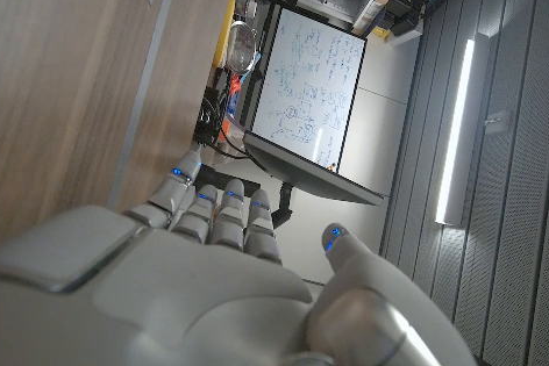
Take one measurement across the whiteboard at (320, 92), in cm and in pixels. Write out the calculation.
Actual span ~ 73.9 cm
Edges: (265, 79), (351, 100)
Apparent span = sqrt((351 - 265)**2 + (100 - 79)**2) = 89 px
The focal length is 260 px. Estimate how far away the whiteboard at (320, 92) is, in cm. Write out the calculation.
Depth = focal length * actual span / apparent span = 260 * 73.9 / 89 = 215.9 cm
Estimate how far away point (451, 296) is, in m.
1.575
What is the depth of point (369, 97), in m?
2.425
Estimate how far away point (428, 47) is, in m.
2.415
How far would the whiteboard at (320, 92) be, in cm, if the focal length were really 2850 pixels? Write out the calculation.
Depth = focal length * actual span / apparent span = 2850 * 73.9 / 89 = 2366.5 cm
